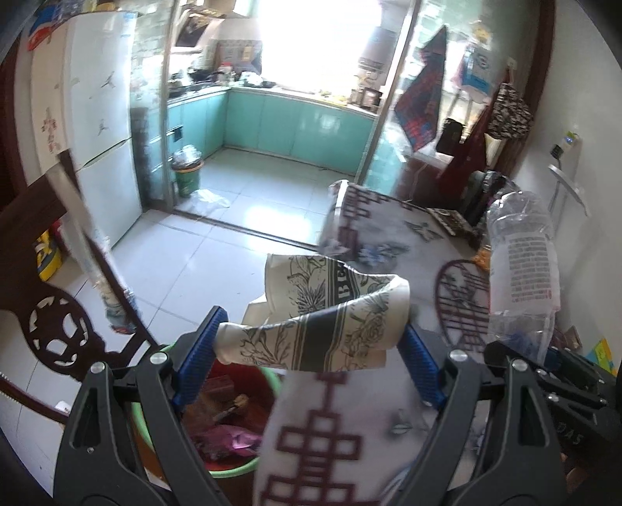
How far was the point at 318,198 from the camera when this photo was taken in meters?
2.108

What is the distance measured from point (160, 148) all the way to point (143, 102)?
0.360 meters

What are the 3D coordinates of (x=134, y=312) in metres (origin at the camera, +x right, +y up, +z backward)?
(-0.419, -0.163, -0.442)

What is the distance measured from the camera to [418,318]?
0.393 meters

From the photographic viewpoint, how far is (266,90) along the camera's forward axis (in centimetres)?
215.2

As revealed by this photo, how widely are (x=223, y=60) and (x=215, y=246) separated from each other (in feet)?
8.615

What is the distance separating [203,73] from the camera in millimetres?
1892

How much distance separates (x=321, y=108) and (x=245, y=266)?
1.836 m

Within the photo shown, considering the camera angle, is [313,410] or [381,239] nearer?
[313,410]

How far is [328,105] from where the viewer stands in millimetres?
2187

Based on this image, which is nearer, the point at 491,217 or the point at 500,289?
the point at 500,289

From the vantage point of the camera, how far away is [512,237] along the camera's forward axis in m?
0.118

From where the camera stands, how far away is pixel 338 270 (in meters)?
0.128

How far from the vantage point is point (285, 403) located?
10.13 inches

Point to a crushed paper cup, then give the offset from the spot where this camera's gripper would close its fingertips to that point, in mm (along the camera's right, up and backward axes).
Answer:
(334, 319), offset (11, 4, 36)

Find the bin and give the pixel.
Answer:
(249, 459)

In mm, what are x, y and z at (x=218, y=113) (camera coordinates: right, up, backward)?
(-976, 1395, -2163)

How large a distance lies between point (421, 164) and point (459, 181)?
0.226 metres

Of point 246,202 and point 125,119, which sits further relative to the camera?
point 246,202

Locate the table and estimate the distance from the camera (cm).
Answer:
(350,440), 22.2 cm
